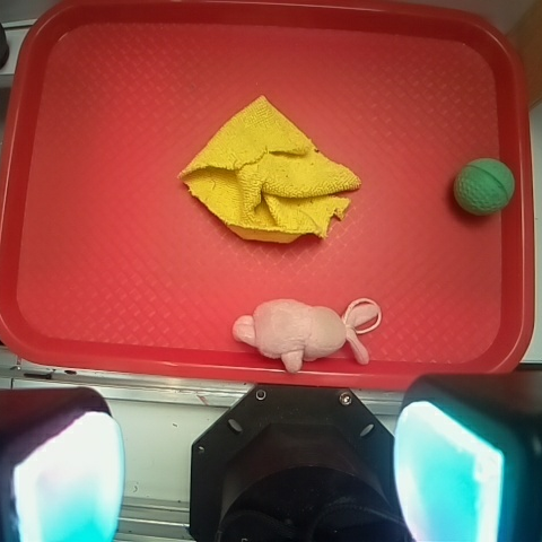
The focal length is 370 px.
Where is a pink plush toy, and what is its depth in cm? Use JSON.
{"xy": [303, 332], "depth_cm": 25.0}
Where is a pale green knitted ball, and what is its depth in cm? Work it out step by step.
Pixel: (486, 188)
Opposite edges: (453, 186), (515, 186)
Apparent span = 515 - 453 = 62 px
Physical span: about 4.2 cm
Distance from the camera = focal length * physical span / apparent span = 370 * 4.2 / 62 = 25.1 cm
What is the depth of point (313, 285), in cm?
29.1
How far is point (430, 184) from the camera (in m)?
0.295
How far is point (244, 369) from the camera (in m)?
0.270
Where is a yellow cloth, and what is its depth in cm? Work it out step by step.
Pixel: (268, 174)
Opposite edges: (214, 134), (327, 231)
Apparent span = sqrt((327 - 214)^2 + (231 - 134)^2) = 149 px
Physical span: about 11.6 cm
Distance from the camera = focal length * physical span / apparent span = 370 * 11.6 / 149 = 28.8 cm
